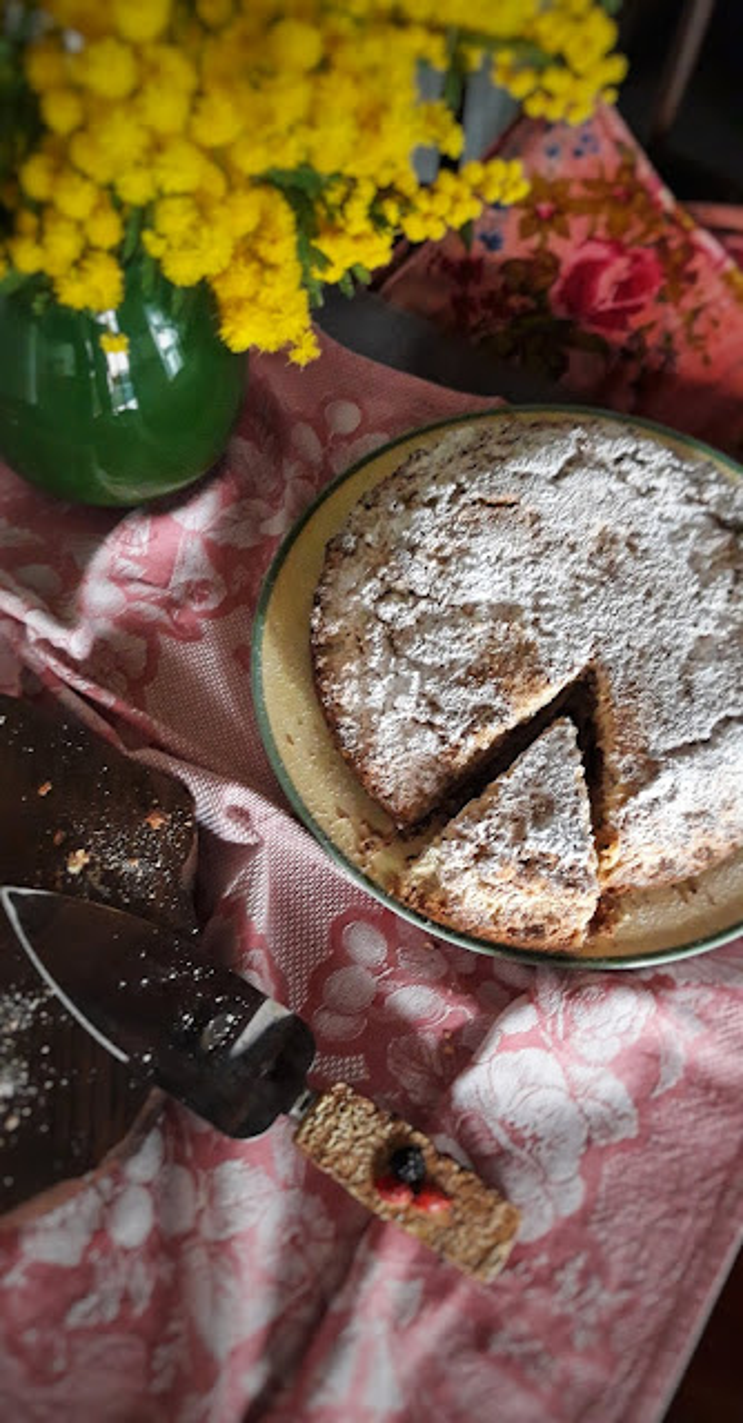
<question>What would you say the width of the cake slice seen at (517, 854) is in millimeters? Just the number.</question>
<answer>81</answer>
